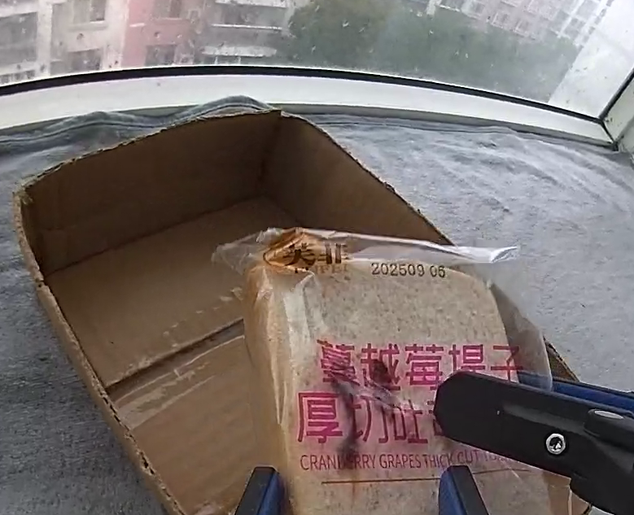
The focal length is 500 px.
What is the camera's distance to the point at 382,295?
143mm

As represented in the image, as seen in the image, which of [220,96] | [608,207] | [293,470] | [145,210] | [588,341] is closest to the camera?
[293,470]

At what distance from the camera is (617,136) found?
2.141 ft

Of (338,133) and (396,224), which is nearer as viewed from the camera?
(396,224)

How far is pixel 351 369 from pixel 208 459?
0.104 meters

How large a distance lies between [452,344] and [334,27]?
0.359 meters

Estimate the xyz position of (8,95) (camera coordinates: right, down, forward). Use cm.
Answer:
(-23.3, -13.3, 31.4)

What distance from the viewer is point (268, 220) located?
1.012 ft

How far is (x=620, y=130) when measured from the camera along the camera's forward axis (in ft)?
2.116

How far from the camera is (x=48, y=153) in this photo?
0.308 m

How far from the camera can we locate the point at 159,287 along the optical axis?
0.826 ft

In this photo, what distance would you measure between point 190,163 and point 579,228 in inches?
14.57

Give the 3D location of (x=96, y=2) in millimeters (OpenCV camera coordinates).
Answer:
(-162, -192, 308)

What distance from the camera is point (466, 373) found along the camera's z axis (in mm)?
126

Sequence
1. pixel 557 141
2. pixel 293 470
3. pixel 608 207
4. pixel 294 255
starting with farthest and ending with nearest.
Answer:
pixel 557 141 > pixel 608 207 > pixel 294 255 > pixel 293 470

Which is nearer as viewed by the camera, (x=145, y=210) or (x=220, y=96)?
(x=145, y=210)

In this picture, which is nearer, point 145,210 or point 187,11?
point 145,210

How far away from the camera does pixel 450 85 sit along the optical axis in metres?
0.523

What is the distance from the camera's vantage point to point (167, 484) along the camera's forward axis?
184 mm

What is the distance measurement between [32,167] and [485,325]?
29.8cm

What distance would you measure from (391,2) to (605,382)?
0.365 metres

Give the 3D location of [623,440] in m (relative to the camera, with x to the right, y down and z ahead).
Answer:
(0.060, 0.034, 0.080)

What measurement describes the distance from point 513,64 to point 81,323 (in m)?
0.523
